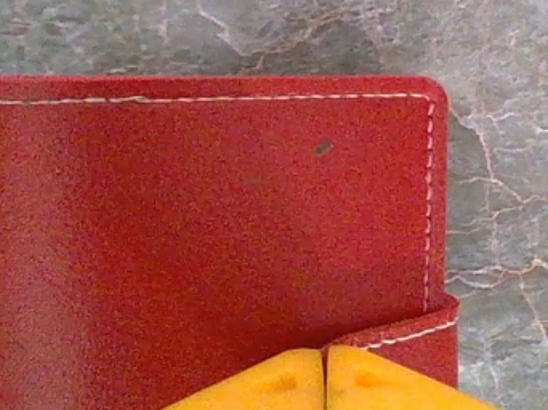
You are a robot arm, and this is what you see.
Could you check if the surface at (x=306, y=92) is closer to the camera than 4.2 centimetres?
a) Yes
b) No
b
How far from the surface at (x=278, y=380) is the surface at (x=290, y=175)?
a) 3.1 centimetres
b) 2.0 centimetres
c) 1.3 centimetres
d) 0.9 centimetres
a
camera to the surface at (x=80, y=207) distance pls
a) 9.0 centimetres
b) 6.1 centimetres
a
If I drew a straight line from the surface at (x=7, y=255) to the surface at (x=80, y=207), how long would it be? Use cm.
1.3 centimetres
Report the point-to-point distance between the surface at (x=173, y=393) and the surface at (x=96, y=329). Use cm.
1.6 centimetres
